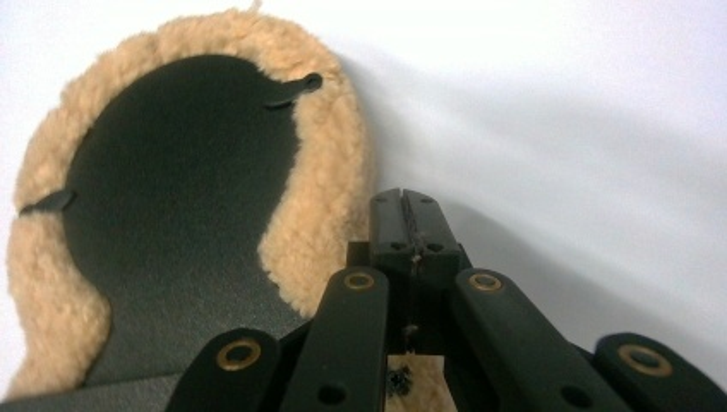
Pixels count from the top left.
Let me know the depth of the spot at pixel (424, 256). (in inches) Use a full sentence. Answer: The distance between the lens and the spot at pixel (424, 256) is 3.0 inches.
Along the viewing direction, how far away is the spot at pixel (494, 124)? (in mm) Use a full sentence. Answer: In camera coordinates, the spot at pixel (494, 124) has a depth of 151 millimetres.
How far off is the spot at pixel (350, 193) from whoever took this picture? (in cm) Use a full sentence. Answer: The spot at pixel (350, 193) has a depth from the camera of 11.7 centimetres.
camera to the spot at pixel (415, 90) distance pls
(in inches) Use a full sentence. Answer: The distance from the camera to the spot at pixel (415, 90) is 6.4 inches.
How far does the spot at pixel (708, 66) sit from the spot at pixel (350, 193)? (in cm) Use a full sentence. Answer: As the crow flies, the spot at pixel (350, 193) to the spot at pixel (708, 66) is 14.6 centimetres.
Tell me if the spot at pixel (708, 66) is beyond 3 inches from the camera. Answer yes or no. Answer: yes
